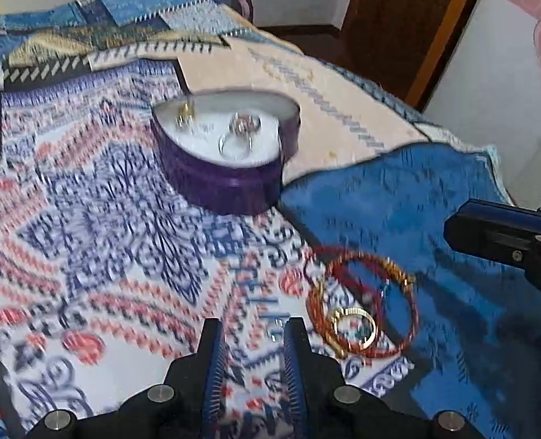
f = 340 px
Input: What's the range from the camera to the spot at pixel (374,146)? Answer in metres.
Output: 0.256 m
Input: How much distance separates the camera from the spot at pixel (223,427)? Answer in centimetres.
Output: 10.8 cm
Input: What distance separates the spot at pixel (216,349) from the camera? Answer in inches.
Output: 3.9 in
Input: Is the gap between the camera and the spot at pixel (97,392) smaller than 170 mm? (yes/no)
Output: Yes
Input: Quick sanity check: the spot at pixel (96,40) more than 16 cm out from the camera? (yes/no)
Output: Yes
